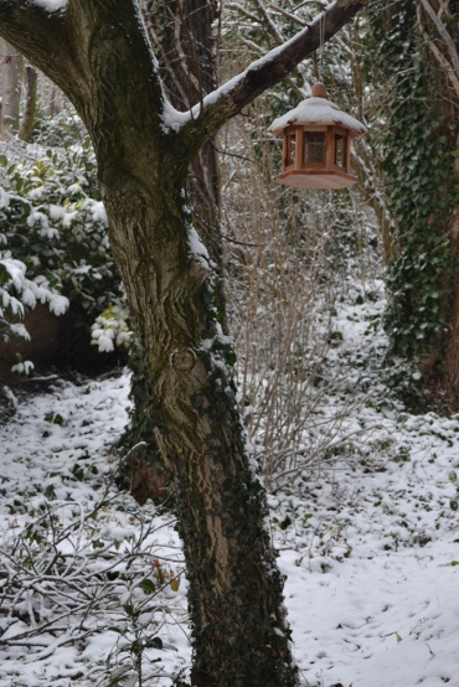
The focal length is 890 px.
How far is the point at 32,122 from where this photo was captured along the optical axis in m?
13.0

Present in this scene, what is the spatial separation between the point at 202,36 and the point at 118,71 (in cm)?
297

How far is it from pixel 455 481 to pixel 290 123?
3.52 m

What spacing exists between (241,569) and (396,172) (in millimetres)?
5615

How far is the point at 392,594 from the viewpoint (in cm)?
487

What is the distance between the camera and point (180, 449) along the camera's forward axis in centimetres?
318

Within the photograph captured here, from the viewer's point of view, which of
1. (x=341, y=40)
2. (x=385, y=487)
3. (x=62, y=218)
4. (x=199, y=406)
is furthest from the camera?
(x=341, y=40)

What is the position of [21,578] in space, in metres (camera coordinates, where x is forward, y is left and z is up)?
(4.30, 0.99, -1.12)

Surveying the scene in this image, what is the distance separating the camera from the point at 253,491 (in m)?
3.26

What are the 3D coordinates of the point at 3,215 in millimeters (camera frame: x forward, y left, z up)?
(7794, 1979, 1123)

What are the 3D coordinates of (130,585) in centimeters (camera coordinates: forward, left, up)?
(361, 40, -97)

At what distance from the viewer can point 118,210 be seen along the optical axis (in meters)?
3.09

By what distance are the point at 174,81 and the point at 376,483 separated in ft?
10.4

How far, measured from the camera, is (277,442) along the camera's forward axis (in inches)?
249

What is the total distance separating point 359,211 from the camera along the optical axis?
32.8 feet

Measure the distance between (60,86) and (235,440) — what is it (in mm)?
1466

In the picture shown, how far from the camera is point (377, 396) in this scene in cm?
801

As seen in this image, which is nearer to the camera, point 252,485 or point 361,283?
point 252,485

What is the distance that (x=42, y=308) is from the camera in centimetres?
802

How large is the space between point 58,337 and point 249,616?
5.44m

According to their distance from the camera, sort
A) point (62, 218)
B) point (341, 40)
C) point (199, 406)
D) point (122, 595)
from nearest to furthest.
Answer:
point (199, 406), point (122, 595), point (62, 218), point (341, 40)
